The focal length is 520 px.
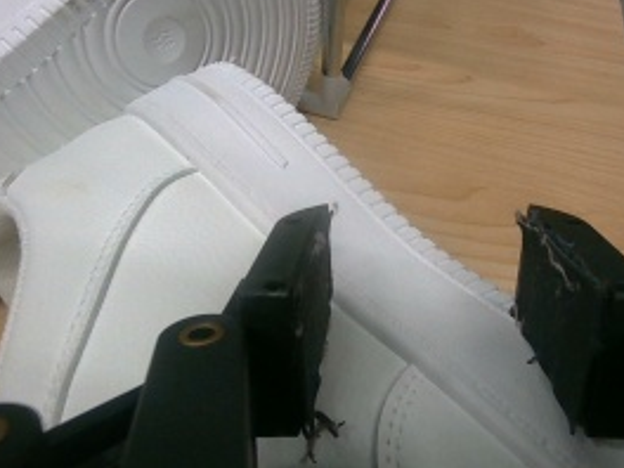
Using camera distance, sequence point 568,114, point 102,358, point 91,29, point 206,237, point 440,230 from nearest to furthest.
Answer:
1. point 102,358
2. point 206,237
3. point 91,29
4. point 440,230
5. point 568,114

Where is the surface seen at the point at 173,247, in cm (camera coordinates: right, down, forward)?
(-3.1, 0.3, 12.3)

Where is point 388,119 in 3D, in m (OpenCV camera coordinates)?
(0.044, -0.064, 0.285)

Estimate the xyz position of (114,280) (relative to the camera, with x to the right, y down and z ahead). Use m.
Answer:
(-0.043, 0.010, 0.118)

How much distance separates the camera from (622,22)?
363mm

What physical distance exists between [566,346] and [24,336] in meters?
0.108

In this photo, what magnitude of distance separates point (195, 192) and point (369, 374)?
6.7 centimetres

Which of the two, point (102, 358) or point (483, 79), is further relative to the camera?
point (483, 79)

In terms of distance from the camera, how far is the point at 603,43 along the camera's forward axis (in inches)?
13.49

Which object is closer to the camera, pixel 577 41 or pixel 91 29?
pixel 91 29

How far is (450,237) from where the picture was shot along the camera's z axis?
233 millimetres

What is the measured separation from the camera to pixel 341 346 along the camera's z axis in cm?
9.4

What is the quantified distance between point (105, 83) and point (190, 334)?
0.422 ft

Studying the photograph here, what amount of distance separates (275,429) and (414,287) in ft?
0.130

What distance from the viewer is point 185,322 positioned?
0.239 ft

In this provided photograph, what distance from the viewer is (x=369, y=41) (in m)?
0.329

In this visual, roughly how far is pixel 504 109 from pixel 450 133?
4.3 cm

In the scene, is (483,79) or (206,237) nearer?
(206,237)

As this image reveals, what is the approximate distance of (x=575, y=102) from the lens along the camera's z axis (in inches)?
11.70

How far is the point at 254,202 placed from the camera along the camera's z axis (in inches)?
5.13

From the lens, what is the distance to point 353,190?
0.398ft

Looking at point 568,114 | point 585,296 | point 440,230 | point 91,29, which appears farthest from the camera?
point 568,114

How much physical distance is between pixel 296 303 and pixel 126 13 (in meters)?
0.133
